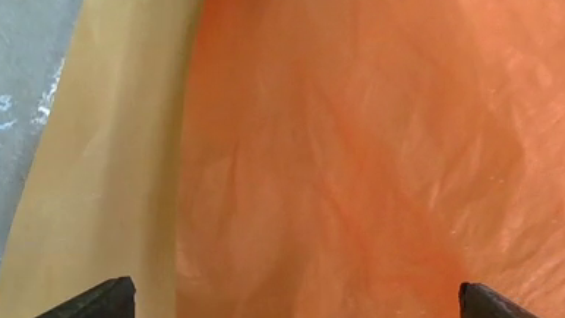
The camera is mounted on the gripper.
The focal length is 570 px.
Determine whether the orange paper near (x=511, y=81) is within 0.46 metres of the end-effector fingertips.
A. No
B. Yes
B. Yes
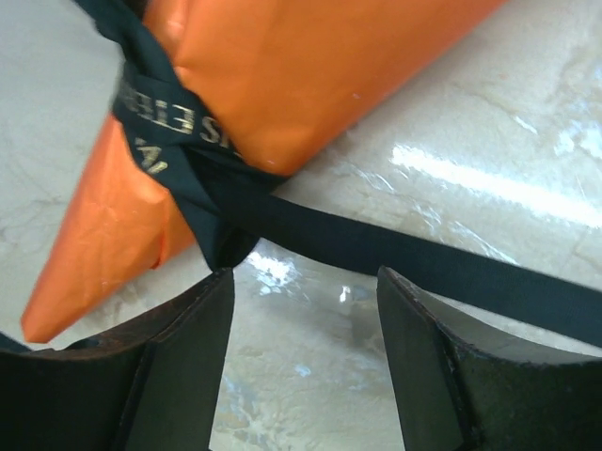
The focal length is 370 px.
Determine whether the orange paper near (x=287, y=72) is within 0.04 metres of the end-effector fingertips.
A. No
B. Yes
A. No
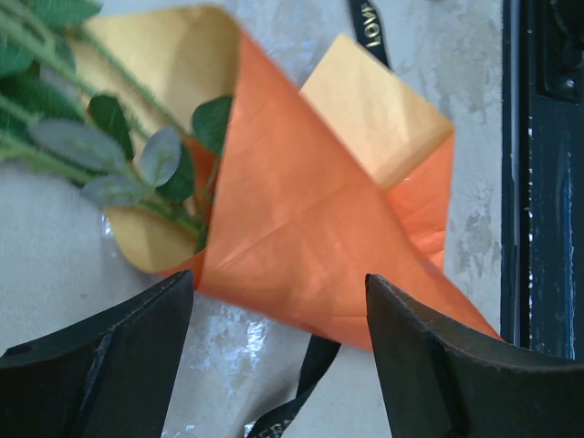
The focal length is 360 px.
Determine whether the leafy green stem near (x=86, y=36) is within 0.09 metres of the end-effector fingertips.
A. Yes
B. No
B. No
